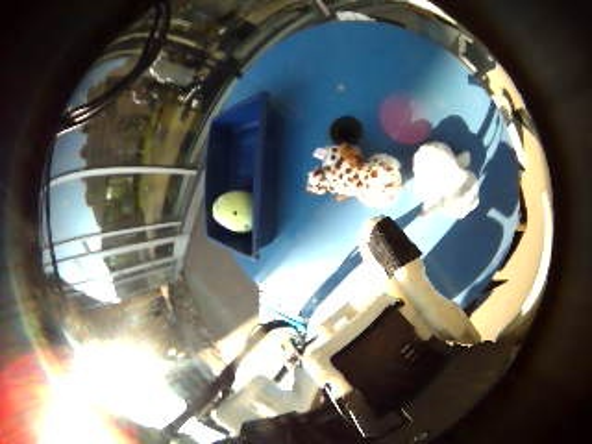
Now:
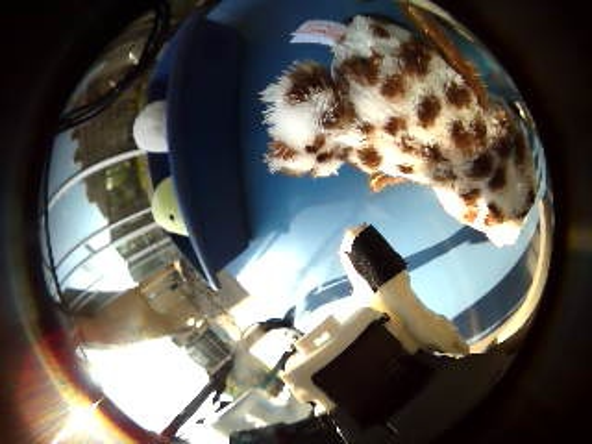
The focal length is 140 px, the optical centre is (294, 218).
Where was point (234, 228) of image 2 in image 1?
[268, 227]
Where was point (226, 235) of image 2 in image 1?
[265, 230]
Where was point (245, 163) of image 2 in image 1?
[278, 193]
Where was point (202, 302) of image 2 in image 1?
[186, 333]
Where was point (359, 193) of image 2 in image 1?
[334, 206]
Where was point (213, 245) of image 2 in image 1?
[259, 232]
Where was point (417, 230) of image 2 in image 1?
[361, 219]
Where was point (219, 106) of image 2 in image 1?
[271, 162]
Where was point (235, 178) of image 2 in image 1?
[273, 200]
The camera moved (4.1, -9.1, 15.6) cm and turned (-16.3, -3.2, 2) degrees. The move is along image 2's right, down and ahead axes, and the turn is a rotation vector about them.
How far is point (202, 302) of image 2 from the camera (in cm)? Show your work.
In image 1: (186, 333)
Lens distortion: too large to triangulate
Estimated depth ≈ 410.9 cm
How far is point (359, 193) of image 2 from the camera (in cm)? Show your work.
In image 1: (334, 206)
Lens distortion: small
Without the rotation = (334, 206) rotated by (16.3, 3.2, -2) degrees = (345, 161)
Parallax in y = 161 − 193 = -32 px
Pixels from centre = 161 − 218 = -57 px
Depth = (focal length × move down − pixels from centre × move ahead) / parallax = (140 × (-9.1) − (-57) × 15.6) / (-32) = (-1274 − (-889.2)) / (-32) = -384.8 / (-32) = 12.0 cm
